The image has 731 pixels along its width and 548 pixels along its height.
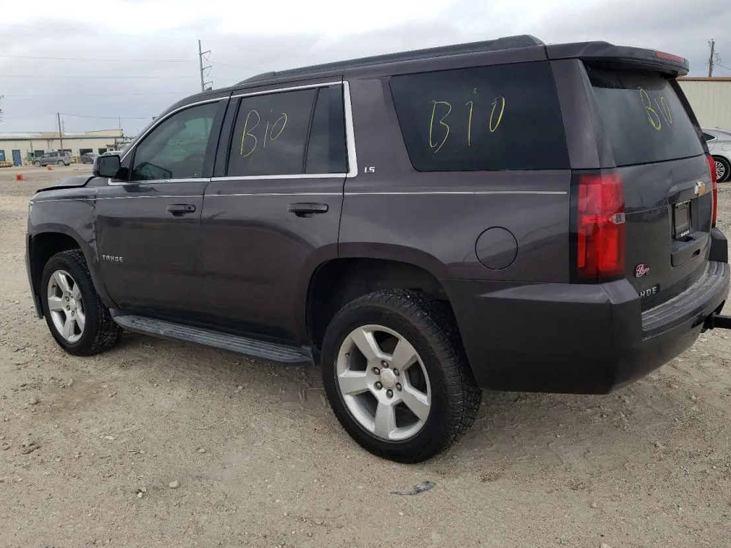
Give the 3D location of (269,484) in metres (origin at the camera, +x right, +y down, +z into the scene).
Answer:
(-0.45, 0.98, 3.18)

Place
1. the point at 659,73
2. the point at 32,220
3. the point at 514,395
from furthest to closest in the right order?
1. the point at 32,220
2. the point at 514,395
3. the point at 659,73

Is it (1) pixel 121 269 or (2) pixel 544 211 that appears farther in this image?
(1) pixel 121 269

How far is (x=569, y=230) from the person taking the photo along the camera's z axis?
2.67m

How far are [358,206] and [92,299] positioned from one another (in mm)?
2489

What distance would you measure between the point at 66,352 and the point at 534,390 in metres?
3.67

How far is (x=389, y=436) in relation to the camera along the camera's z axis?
3302 mm

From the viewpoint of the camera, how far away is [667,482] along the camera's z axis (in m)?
3.06

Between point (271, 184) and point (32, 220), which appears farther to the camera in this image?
point (32, 220)

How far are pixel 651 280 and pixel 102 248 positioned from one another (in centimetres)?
346

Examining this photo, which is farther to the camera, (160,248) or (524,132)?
(160,248)

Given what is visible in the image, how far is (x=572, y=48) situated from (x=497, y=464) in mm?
1945

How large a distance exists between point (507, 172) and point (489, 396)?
172cm

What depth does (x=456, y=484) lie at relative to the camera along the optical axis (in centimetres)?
314

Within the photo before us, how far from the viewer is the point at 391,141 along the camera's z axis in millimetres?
3259

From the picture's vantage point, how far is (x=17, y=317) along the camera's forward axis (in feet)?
20.1

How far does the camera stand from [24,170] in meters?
54.6

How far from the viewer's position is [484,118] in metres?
2.99

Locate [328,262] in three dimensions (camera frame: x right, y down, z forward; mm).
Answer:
(-190, -59, 3457)

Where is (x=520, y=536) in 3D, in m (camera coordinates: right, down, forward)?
(0.62, 1.05, 2.72)

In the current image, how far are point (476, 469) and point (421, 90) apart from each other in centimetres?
183

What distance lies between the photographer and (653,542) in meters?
2.63

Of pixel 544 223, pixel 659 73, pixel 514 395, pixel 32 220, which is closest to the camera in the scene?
pixel 544 223
